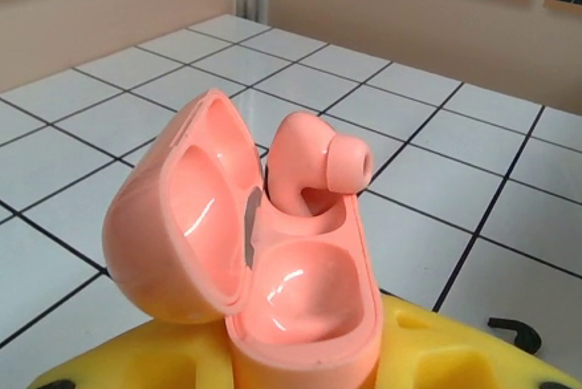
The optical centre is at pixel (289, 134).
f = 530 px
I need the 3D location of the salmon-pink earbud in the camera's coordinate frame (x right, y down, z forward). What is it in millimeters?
(4, 4, 100)
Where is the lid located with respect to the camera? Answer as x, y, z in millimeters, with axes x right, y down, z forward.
(-15, 7, 63)
